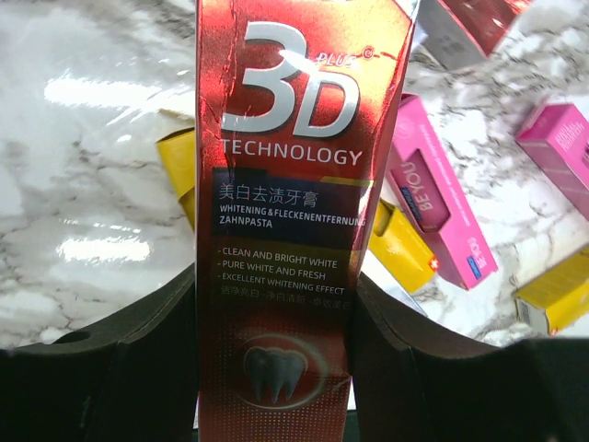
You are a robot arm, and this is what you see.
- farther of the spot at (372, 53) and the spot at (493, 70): The spot at (493, 70)
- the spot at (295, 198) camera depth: 10.2 cm
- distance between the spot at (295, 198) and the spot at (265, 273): 2.5 cm
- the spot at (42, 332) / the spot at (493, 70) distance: 39.5 cm
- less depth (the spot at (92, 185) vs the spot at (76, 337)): The spot at (76, 337)
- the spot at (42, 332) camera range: 24.5 cm
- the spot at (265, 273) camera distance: 10.8 cm
